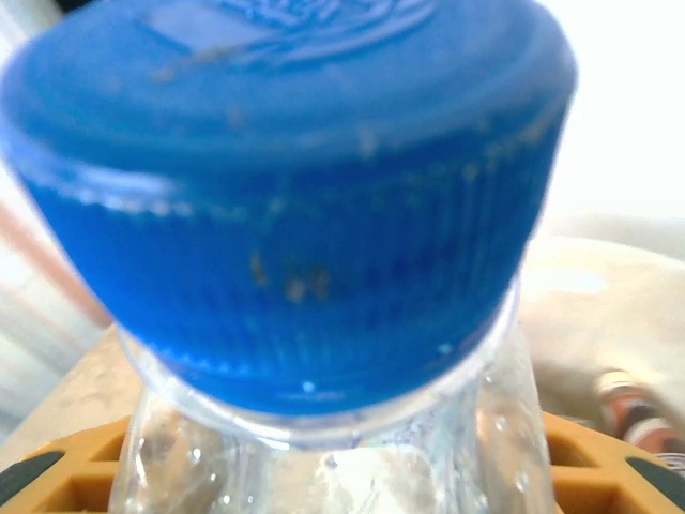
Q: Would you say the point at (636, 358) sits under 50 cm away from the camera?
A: Yes
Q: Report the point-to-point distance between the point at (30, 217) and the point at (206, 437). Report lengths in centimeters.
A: Looks like 80.0 cm.
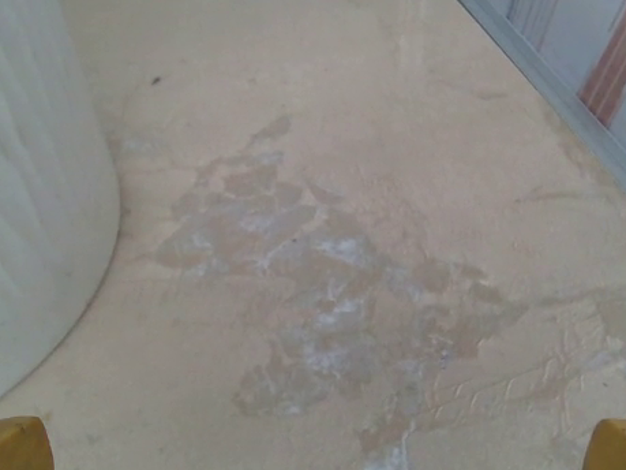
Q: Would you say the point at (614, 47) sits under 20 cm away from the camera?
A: No
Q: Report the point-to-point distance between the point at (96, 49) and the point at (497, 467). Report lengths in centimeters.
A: Looks like 33.6 cm.
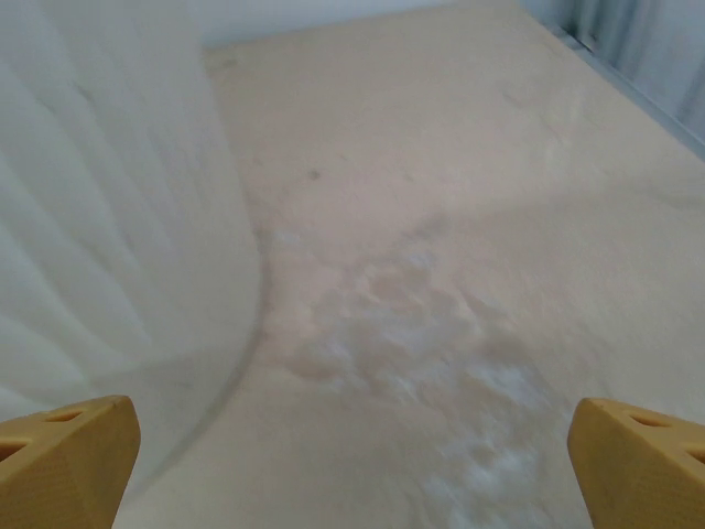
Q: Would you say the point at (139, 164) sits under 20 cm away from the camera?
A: Yes
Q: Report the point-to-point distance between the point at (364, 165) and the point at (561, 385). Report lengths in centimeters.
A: Looks like 17.1 cm.
